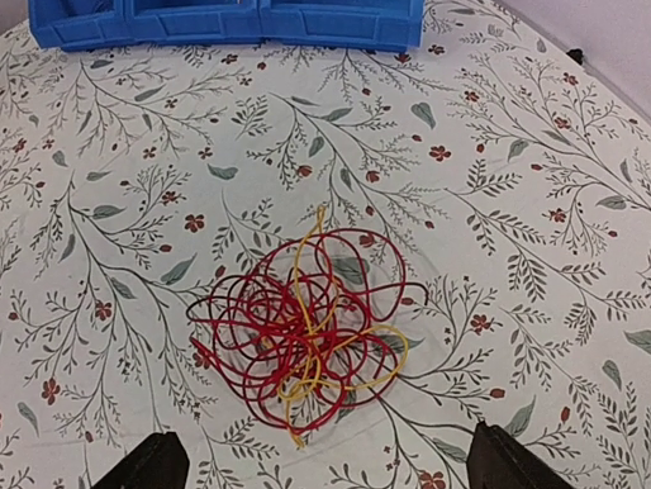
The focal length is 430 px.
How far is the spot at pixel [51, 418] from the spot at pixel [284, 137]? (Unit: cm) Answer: 28.7cm
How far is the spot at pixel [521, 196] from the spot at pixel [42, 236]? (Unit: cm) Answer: 39.9cm
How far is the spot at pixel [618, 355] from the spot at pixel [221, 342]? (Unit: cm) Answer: 27.4cm
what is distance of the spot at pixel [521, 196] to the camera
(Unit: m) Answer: 0.312m
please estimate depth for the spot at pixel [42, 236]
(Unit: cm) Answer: 31.9cm
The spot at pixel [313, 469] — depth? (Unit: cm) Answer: 23.1cm
